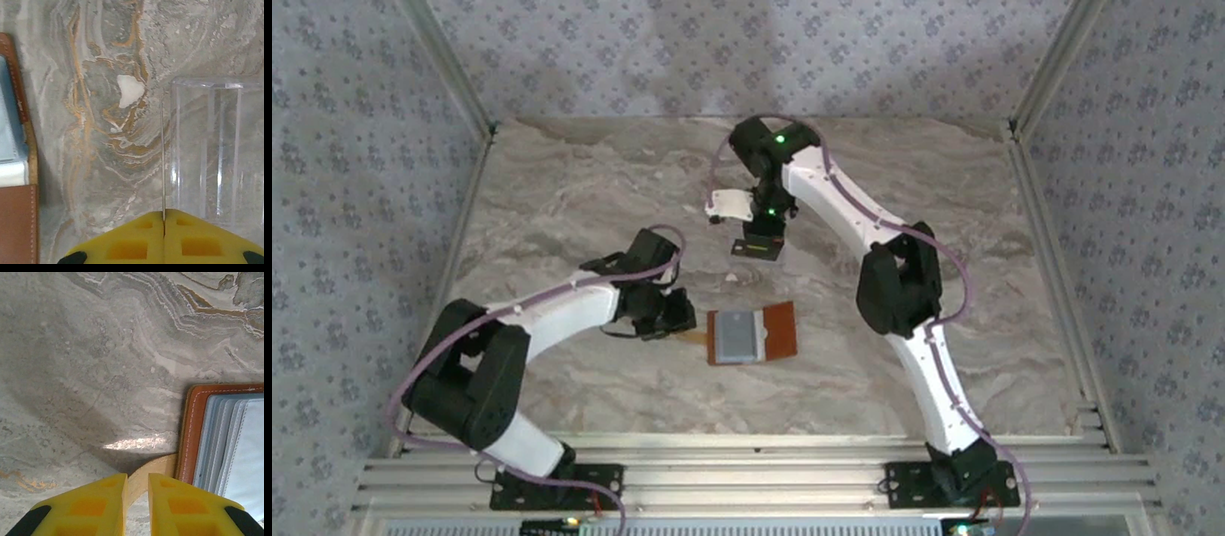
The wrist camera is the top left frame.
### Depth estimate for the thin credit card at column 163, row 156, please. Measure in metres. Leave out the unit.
0.175

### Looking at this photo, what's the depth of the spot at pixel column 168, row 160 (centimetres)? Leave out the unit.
17.5

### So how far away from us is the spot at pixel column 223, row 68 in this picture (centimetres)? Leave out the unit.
15.6

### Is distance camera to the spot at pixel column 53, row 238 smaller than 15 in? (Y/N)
Y

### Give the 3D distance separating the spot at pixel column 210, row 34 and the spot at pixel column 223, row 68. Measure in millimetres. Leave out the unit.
23

